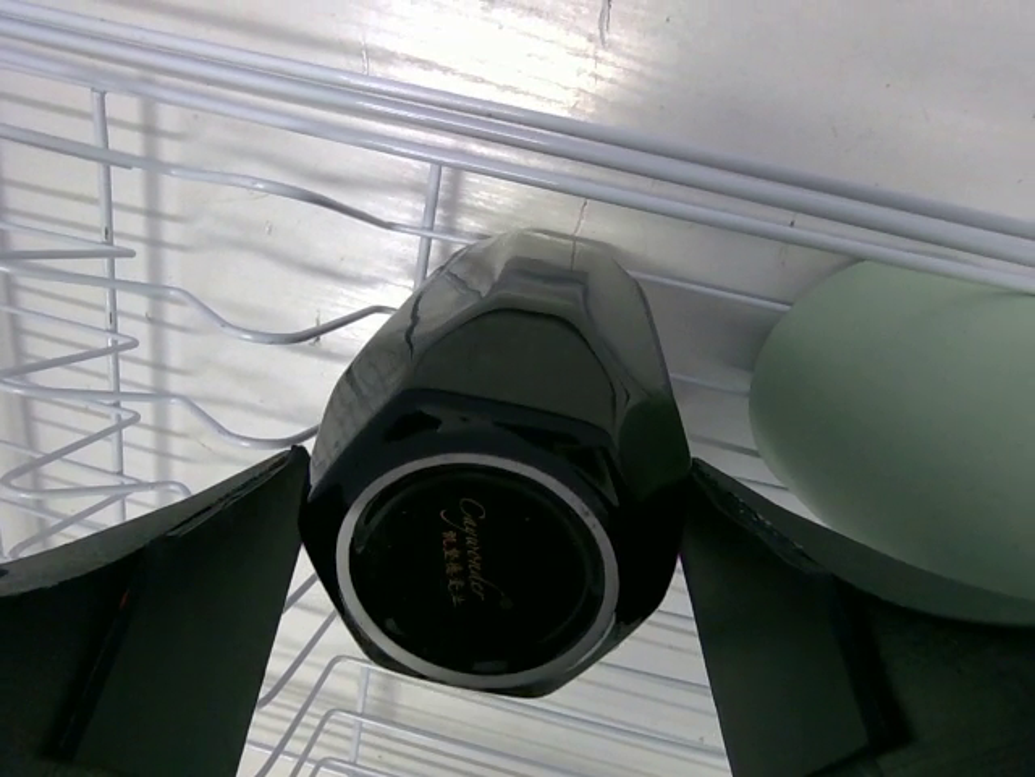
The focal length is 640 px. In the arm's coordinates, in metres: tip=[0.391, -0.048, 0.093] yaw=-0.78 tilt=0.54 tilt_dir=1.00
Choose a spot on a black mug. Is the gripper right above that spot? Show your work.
Black mug: at (477, 567)
Going straight down, the gripper lands at: (490, 467)
Error right in the image: about 0.006 m (as if seen from straight overhead; perspective puts the point's pixel left of the landing spot)
Error up in the image: about 0.004 m
Image right, in the arm's axes = (cos(yaw), sin(yaw)) = (cos(-0.78), sin(-0.78)) = (0.711, -0.703)
Image up, in the arm's axes = (-sin(yaw), cos(yaw)) = (0.703, 0.711)
Move = error right * image right + error up * image up = 0.006 * (0.711, -0.703) + 0.004 * (0.703, 0.711) = (0.007, -0.001) m
Goal = tip + move = (0.391, -0.048) + (0.007, -0.001) = (0.398, -0.049) m
Distance to move = sqrt(0.007^2 + (-0.001)^2) = 0.007 m
Lined up (within 0.02 m)? 0.007 < 0.02, so yes
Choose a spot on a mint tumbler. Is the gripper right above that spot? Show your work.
Mint tumbler: at (890, 439)
Going straight down, the gripper lands at: (490, 467)
Error right in the image: about 0.088 m
Error up in the image: about 0.012 m
Image right, in the arm's axes = (cos(yaw), sin(yaw)) = (cos(-0.78), sin(-0.78)) = (0.711, -0.703)
Image up, in the arm's axes = (-sin(yaw), cos(yaw)) = (0.703, 0.711)
Move = error right * image right + error up * image up = 0.088 * (0.711, -0.703) + 0.012 * (0.703, 0.711) = (0.071, -0.053) m
Goal = tip + move = (0.391, -0.048) + (0.071, -0.053) = (0.462, -0.101) m
Distance to move = sqrt(0.071^2 + (-0.053)^2) = 0.089 m
Lined up (within 0.02 m)? 0.089 >= 0.02, so no
